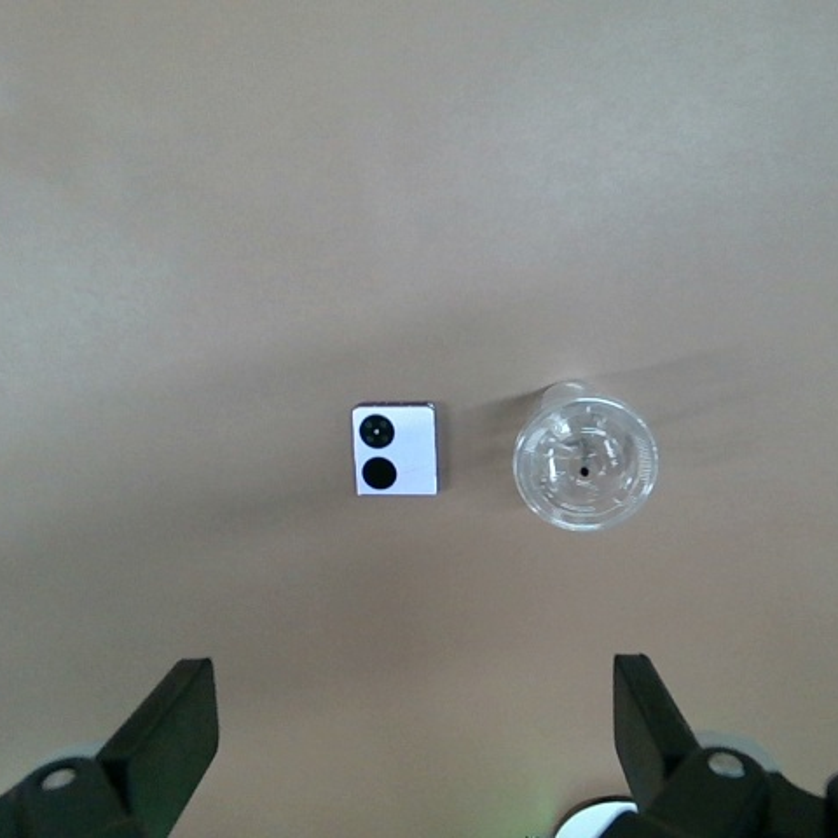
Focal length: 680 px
> Range to the phone? Use a full sentence.
The distance between the lens and the phone is 24.0 in.
> How wide does the phone measure? Use a full sentence.
The real width of the phone is roughly 2.9 in.
